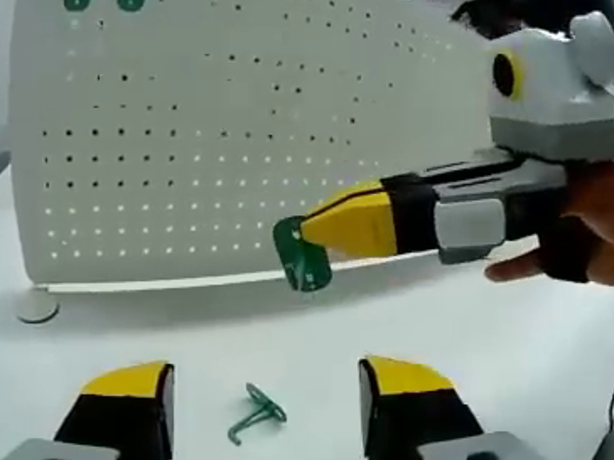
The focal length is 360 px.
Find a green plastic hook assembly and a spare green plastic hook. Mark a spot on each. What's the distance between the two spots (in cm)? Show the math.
Green plastic hook assembly: pixel (302, 256), depth ~ 18.0 cm
Spare green plastic hook: pixel (262, 411), depth ~ 24.3 cm
Offset in the image plane ~ 13.9 cm
Depth offset = 24.3 - 18.0 = 6.3 cm
Distance = sqrt(offset in the image plane**2 + depth offset**2) = sqrt(13.9**2 + 6.3**2) = 15.3 cm
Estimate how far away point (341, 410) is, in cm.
25.2
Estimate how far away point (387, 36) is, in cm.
38.2
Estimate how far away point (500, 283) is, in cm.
46.6
